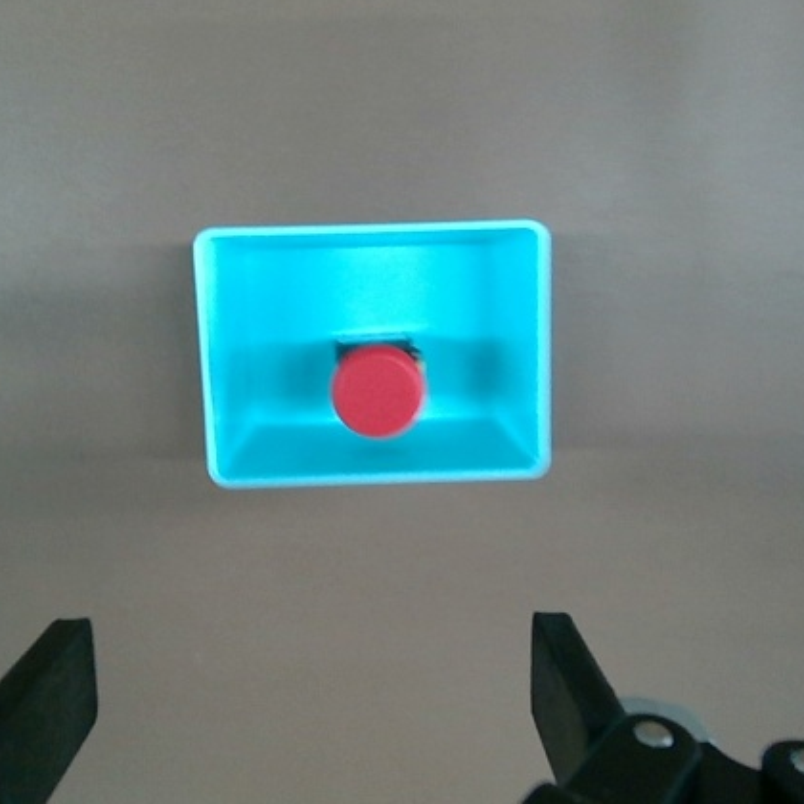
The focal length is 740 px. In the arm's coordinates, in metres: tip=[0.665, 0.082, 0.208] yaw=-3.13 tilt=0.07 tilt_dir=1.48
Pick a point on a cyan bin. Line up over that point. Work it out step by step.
Cyan bin: pixel (244, 345)
Where the gripper would land: (347, 405)
Offset right in the image: about -0.051 m
Offset up in the image: about 0.034 m
Image right, in the arm's axes = (cos(yaw), sin(yaw)) = (cos(-3.13), sin(-3.13)) = (-1.000, -0.012)
Image up, in the arm's axes = (-sin(yaw), cos(yaw)) = (0.012, -1.000)
Move = offset right * image right + offset up * image up = -0.051 * (-1.000, -0.012) + 0.034 * (0.012, -1.000) = (0.051, -0.033) m
Goal = tip + move = (0.665, 0.082) + (0.051, -0.033) = (0.716, 0.049) m
Length of the move = sqrt(0.051^2 + (-0.033)^2) = 0.061 m
Already lined up (within 0.02 m)? 0.061 >= 0.02, so no
